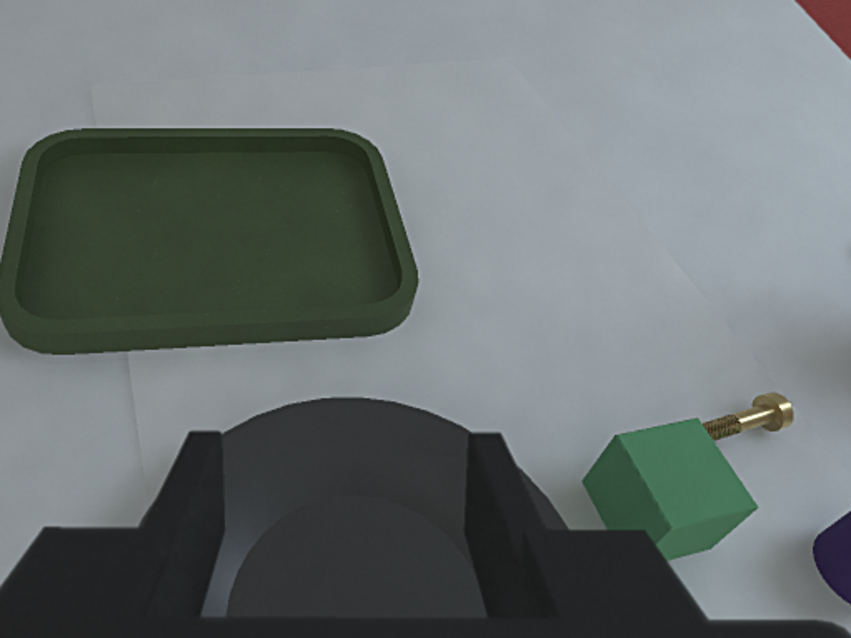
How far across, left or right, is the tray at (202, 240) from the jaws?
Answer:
About 7 centimetres to the left.
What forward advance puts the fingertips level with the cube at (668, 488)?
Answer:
Roughly 9 centimetres ahead of the tips.
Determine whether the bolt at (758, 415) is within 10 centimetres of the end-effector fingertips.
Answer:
No
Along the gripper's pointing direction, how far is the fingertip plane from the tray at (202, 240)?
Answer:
About 20 centimetres, forward only.
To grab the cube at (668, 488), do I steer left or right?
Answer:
Easy: right.
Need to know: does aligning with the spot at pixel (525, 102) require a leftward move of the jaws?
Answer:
No
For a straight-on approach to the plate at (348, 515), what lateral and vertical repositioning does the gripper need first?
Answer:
0 centimetres to the right and 7 centimetres down.
